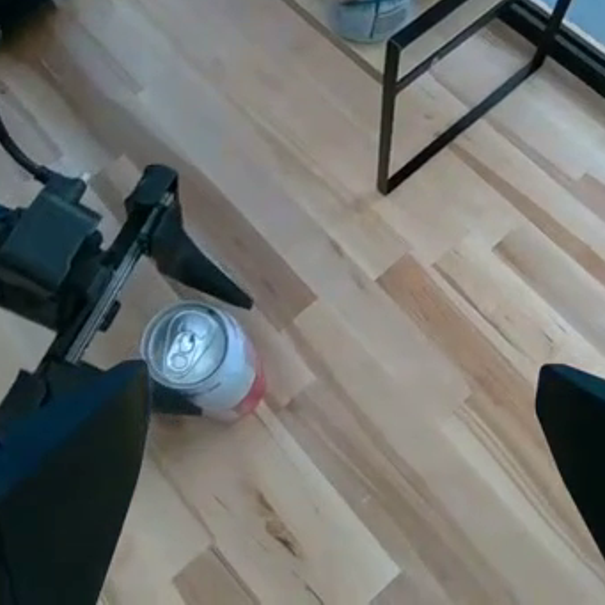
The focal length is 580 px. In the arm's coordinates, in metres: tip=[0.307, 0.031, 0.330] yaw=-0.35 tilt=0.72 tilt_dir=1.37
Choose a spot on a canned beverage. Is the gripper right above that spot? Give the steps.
Canned beverage: at (199, 355)
Going straight down, the gripper lands at: (378, 470)
Gap right in the image ≈ -0.102 m
Gap up in the image ≈ 0.058 m
Image right, in the arm's axes = (cos(yaw), sin(yaw)) = (cos(-0.35), sin(-0.35)) = (0.939, -0.343)
Image up, in the arm's axes = (-sin(yaw), cos(yaw)) = (0.343, 0.939)
Move = gap right × image right + gap up × image up = -0.102 × (0.939, -0.343) + 0.058 × (0.343, 0.939) = (-0.076, 0.089) m
New position = tip + move = (0.307, 0.031) + (-0.076, 0.089) = (0.231, 0.120) m
Length of the move = √((-0.076)² + 0.089²) = 0.117 m
Lined up (within 0.02 m)? 0.117 ≥ 0.02, so no
